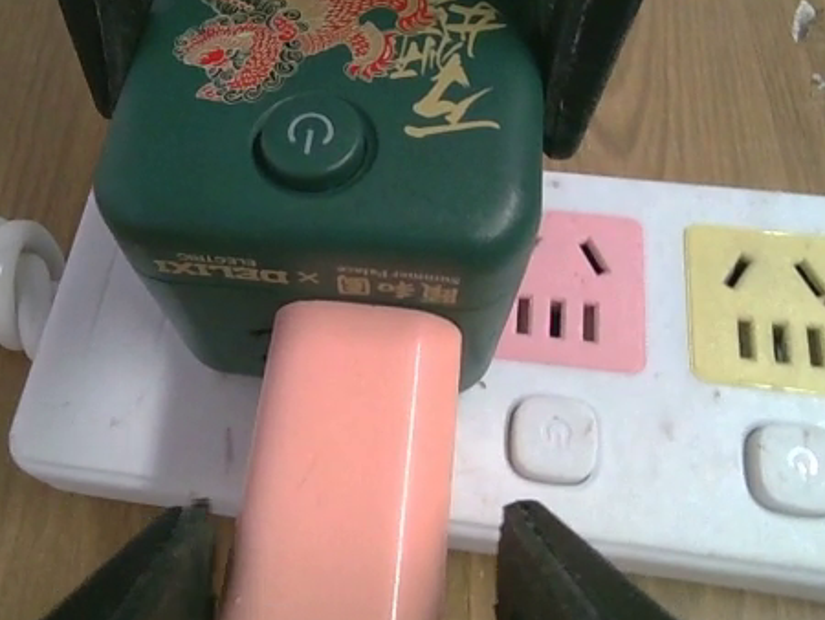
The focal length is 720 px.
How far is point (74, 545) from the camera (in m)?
0.157
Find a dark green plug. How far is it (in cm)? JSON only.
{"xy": [325, 136], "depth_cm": 8.6}
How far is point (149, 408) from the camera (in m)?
0.136
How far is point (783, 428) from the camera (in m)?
0.126
